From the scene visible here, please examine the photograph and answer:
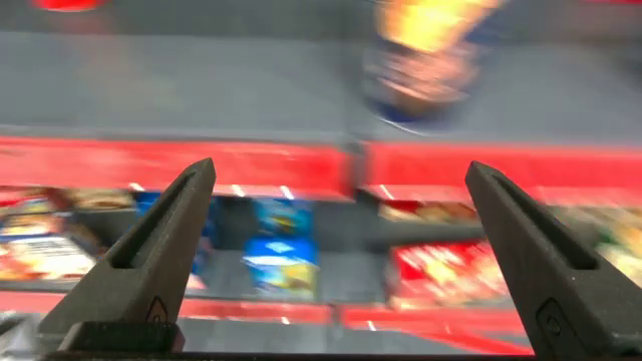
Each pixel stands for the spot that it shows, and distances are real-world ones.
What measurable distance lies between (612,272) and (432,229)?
604 mm

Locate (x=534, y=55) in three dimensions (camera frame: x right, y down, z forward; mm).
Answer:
(204, -119, 310)

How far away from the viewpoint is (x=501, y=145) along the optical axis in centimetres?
25.0

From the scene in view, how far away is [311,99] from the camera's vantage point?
0.907 feet

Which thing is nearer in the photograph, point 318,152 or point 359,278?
point 318,152

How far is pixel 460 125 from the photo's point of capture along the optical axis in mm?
260

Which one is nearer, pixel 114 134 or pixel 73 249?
pixel 114 134

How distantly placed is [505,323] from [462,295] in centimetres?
10.2

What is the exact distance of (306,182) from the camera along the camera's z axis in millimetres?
260

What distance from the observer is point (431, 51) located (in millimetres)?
203

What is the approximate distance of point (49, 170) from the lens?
0.263 meters

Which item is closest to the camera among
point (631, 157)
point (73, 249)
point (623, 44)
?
point (631, 157)

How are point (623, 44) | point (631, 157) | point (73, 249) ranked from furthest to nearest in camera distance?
point (73, 249) > point (623, 44) > point (631, 157)

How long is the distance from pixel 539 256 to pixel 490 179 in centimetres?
3.3

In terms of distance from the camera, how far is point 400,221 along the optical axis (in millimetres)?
664

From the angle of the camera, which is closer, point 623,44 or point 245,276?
point 623,44

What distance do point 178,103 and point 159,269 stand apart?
22.8 centimetres

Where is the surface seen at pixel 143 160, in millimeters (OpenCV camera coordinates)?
(-138, -15, 256)

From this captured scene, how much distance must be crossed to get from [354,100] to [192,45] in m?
0.177

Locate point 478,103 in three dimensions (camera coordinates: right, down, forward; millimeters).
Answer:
(134, -64, 274)

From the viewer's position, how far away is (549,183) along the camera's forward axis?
257 mm

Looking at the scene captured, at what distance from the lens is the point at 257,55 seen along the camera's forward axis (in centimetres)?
31.3

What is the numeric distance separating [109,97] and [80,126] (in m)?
0.036
